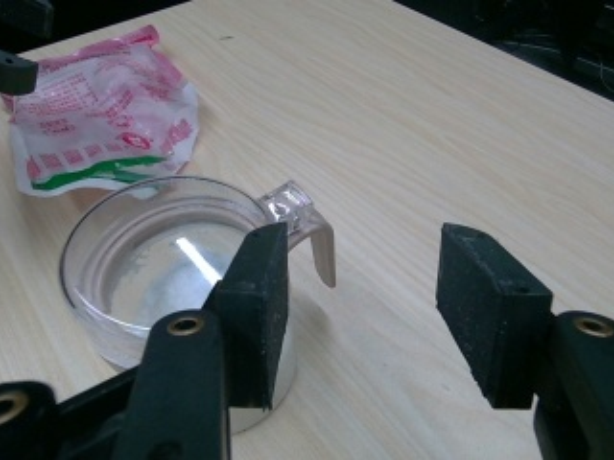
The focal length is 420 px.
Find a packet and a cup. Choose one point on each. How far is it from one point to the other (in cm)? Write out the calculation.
Packet: at (104, 127), depth ≈ 31.0 cm
Cup: at (152, 244), depth ≈ 17.8 cm
Gap in the image plane ≈ 12.4 cm
Depth gap = 31.0 - 17.8 = 13.2 cm
Distance = sqrt(gap in the image plane^2 + depth gap^2) = sqrt(12.4^2 + 13.2^2) = 18.1 cm
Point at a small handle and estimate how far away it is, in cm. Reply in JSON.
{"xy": [286, 204], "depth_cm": 17.3}
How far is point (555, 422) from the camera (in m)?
0.067
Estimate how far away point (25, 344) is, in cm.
23.8
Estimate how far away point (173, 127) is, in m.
0.351
